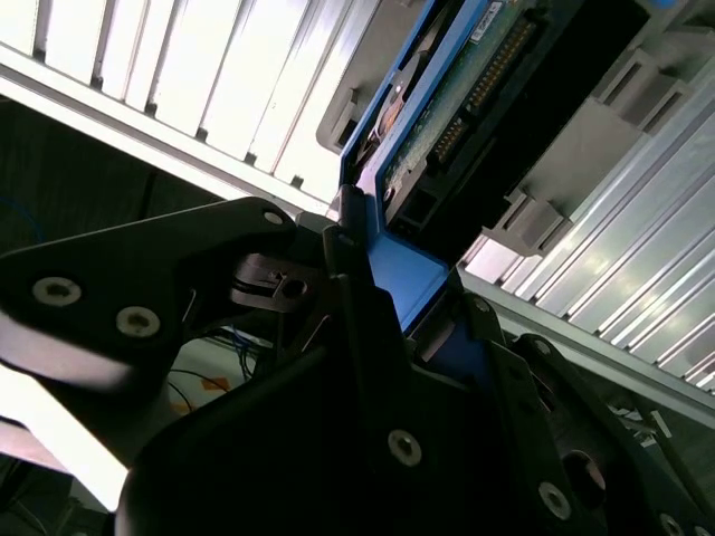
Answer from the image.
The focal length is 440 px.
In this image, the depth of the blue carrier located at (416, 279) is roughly 13.6 cm.
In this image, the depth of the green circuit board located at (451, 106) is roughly 12.3 cm.
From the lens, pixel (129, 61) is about 30.9 cm away.
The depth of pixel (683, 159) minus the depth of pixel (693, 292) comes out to -6.2 cm.
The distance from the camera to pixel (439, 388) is 8.9 cm.
